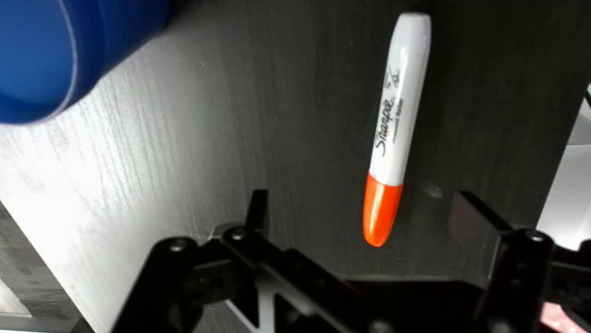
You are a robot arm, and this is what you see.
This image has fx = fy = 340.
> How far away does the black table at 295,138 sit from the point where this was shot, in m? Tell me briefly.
The distance between the lens and the black table at 295,138 is 0.204 m.
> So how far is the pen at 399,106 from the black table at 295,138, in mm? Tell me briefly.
The Euclidean distance from the pen at 399,106 to the black table at 295,138 measures 65 mm.
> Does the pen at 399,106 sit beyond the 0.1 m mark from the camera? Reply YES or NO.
YES
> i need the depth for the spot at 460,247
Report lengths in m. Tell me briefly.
Measured from the camera, the spot at 460,247 is 0.231 m away.
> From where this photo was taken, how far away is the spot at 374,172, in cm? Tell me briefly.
The depth of the spot at 374,172 is 19.2 cm.
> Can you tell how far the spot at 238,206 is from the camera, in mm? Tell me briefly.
The spot at 238,206 sits 240 mm from the camera.
